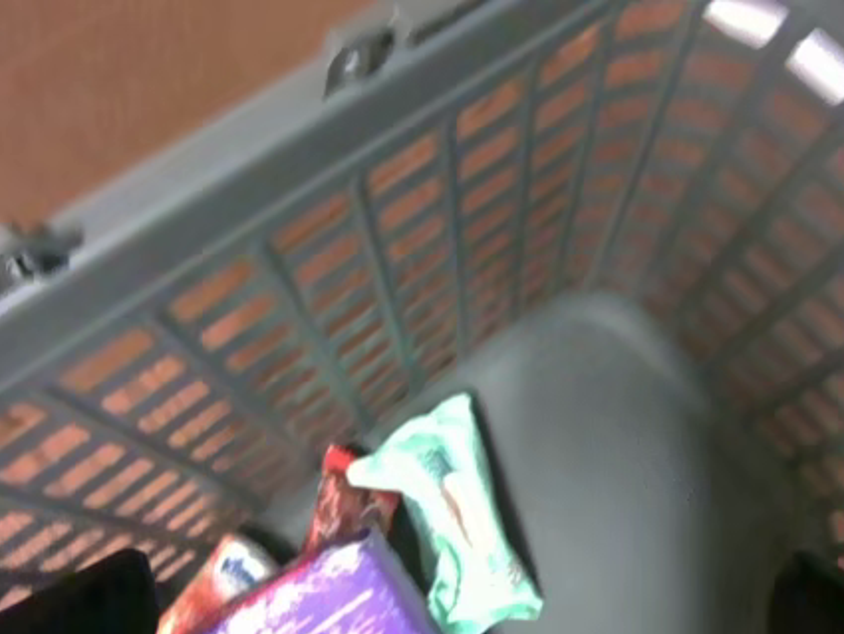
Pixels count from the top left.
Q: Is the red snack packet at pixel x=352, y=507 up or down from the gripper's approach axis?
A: Go down.
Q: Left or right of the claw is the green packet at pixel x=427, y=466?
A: I'm going with left.
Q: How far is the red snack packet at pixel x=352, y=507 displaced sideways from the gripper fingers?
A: 6.0 cm to the left.
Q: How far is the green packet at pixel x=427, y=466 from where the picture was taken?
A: Somewhere near 34.8 cm.
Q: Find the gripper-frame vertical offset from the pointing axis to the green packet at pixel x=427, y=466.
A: Go 13.3 cm down.
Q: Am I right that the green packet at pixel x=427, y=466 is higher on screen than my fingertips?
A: Yes.
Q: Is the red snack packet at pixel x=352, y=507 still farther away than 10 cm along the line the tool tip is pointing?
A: yes
